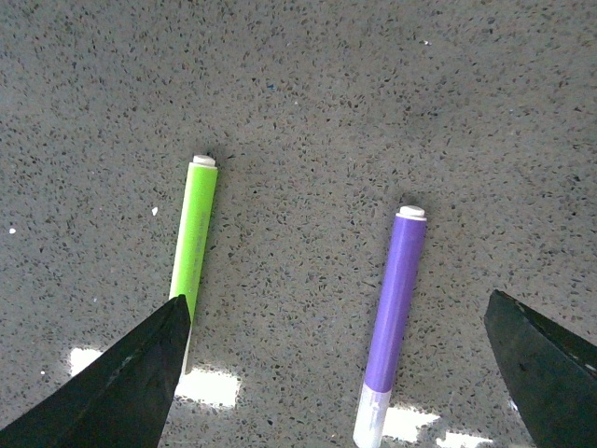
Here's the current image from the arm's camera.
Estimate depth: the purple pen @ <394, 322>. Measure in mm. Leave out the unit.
190
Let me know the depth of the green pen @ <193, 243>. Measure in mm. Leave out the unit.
197
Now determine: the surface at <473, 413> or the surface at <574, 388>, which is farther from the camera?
surface at <473, 413>
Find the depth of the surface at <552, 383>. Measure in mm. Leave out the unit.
77
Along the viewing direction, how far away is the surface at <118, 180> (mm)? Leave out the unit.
209
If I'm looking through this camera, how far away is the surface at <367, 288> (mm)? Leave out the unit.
195
